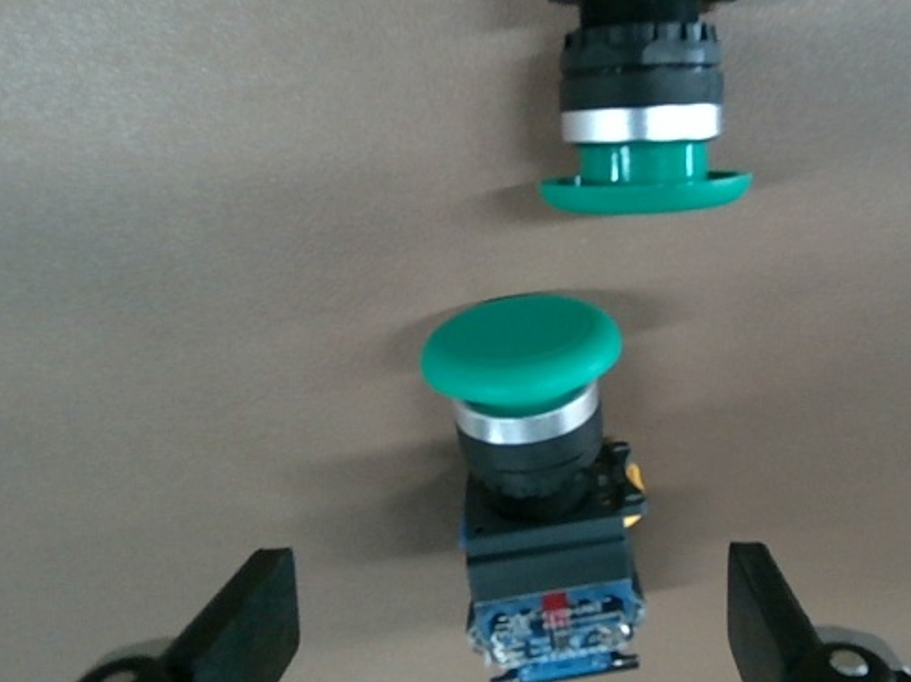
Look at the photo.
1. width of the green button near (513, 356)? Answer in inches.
1.5 inches
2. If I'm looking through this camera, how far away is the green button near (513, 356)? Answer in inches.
5.5 inches
